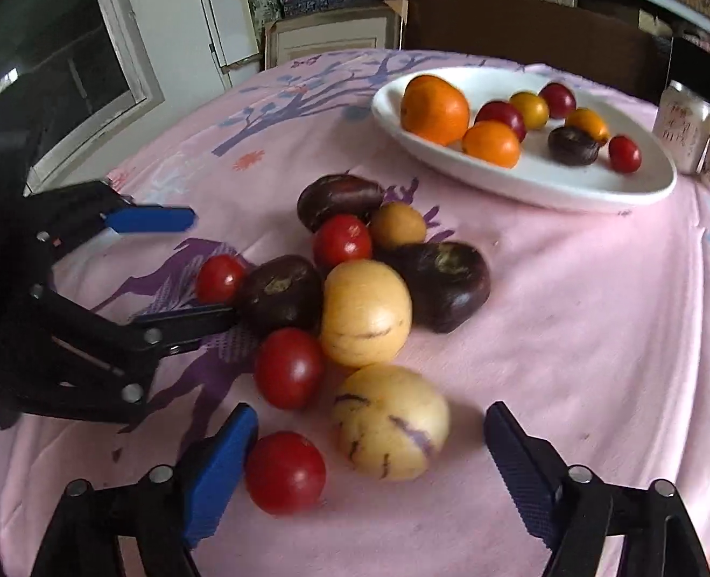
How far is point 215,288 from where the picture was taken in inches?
5.95

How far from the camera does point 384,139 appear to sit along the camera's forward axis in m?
0.252

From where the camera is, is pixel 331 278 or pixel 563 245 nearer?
pixel 331 278

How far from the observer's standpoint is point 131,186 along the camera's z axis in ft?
0.998

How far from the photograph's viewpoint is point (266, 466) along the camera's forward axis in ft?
0.303

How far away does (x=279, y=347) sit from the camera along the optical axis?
0.387 ft

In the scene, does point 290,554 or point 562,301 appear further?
point 562,301

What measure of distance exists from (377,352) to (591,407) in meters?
0.093

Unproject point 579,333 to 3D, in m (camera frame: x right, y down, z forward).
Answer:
(0.102, 0.019, 0.125)

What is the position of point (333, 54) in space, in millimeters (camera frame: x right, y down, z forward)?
(-47, -451, 519)

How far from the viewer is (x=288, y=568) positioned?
0.280ft

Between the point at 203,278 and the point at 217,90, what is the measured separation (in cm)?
141.6

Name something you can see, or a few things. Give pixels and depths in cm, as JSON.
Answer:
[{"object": "yellow striped fruit", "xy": [389, 423], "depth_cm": 8.9}, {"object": "red fruit", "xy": [285, 471], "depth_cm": 9.0}, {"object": "white oval plate", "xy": [559, 199], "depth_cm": 14.9}]

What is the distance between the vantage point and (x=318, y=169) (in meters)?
0.236

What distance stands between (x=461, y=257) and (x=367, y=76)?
1.247 feet

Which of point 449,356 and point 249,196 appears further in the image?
point 249,196

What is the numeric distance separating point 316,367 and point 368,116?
25.8 centimetres

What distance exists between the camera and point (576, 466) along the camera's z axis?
6.3cm
